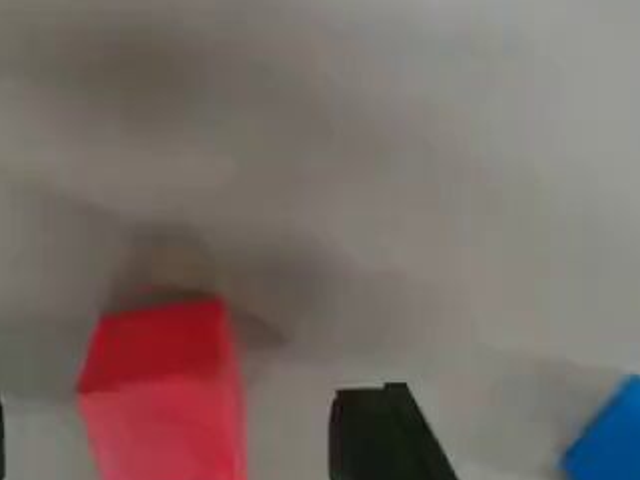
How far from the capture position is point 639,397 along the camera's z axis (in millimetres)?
231

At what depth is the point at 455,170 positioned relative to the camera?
7.94 inches

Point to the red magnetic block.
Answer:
(162, 397)

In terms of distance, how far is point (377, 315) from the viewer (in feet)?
0.713

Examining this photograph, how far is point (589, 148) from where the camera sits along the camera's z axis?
20.4 cm

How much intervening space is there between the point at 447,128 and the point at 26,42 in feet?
0.346

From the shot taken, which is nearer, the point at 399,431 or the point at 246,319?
the point at 399,431

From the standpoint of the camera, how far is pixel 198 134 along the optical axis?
0.189 metres

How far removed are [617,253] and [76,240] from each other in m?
0.143

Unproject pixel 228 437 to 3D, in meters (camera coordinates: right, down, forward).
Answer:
(-0.022, 0.046, 0.183)

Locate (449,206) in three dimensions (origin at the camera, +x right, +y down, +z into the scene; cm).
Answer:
(3.3, -0.9, 20.6)

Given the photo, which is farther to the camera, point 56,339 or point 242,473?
point 56,339

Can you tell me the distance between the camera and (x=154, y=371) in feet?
0.589

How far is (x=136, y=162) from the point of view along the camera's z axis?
0.190 m

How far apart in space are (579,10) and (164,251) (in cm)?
11.9

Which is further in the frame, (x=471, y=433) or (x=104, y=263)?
(x=471, y=433)

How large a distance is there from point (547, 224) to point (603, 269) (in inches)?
0.86

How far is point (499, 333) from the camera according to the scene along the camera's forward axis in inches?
8.83
